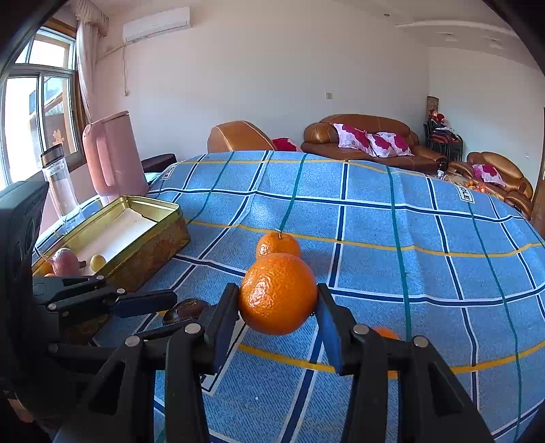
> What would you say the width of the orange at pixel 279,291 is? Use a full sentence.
The width across the orange at pixel 279,291 works out to 1.6 inches.
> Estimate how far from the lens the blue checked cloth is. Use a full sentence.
From the lens, the blue checked cloth is about 7.8 inches away.
